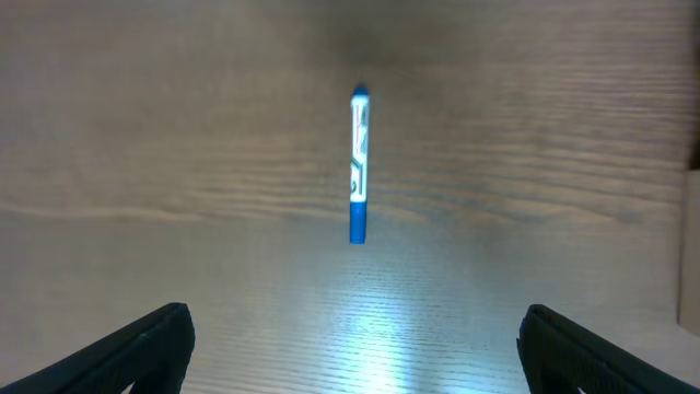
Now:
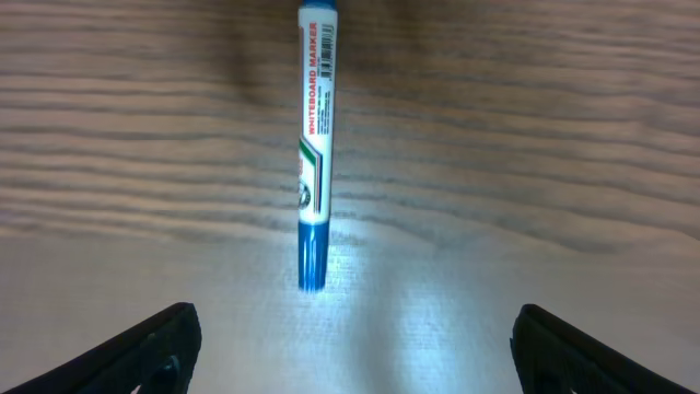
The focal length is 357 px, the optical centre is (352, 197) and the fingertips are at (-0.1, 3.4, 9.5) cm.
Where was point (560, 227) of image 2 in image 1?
[502, 206]
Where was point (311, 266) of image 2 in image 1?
[356, 230]
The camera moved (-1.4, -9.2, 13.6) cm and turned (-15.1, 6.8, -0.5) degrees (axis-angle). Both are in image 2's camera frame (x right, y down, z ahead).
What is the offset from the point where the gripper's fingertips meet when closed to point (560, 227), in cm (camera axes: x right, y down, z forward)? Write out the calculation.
In image 1: (502, 206)
Lens distortion: small
With the camera's turn undone = (502, 206) rotated by (15.1, -6.8, 0.5) degrees = (458, 113)
Shift in y = 113 - 227 = -114 px
Pixels from centre = 113 - 197 = -84 px
Depth = (focal length * move down - pixels from centre * move ahead) / shift = (357 * (-9.2) - (-84) * 13.6) / (-114) = (-3284.4 - (-1142.4)) / (-114) = -2142 / (-114) = 18.8 cm
Right of the camera = (x - centre x) * depth / focal length = (560 - 352) * 18.8 / 357 = 11.0 cm
Down from the camera = (y - centre y) * depth / focal length = (227 - 197) * 18.8 / 357 = 1.6 cm
From the fingertips = (right, down, depth) - fingertips = (11.0, 1.6, 18.8) - (-0.1, 3.4, 9.5) = (11.1, -1.8, 9.3) cm
Between the fingers? no
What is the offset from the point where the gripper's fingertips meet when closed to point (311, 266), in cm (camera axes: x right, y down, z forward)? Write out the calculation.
In image 1: (356, 230)
Lens distortion: small
With the camera's turn undone = (356, 230) rotated by (15.1, -6.8, 0.5) degrees = (313, 135)
Shift in y = 135 - 266 = -131 px
Pixels from centre = 135 - 197 = -62 px
Depth = (focal length * move down - pixels from centre * move ahead) / shift = (357 * (-9.2) - (-62) * 13.6) / (-131) = (-3284.4 - (-843.2)) / (-131) = -2441.2 / (-131) = 18.6 cm
Right of the camera = (x - centre x) * depth / focal length = (311 - 352) * 18.6 / 357 = -2.1 cm
Down from the camera = (y - centre y) * depth / focal length = (266 - 197) * 18.6 / 357 = 3.6 cm
From the fingertips = (right, down, depth) - fingertips = (-2.1, 3.6, 18.6) - (-0.1, 3.4, 9.5) = (-2.0, 0.2, 9.1) cm
Between the fingers? no
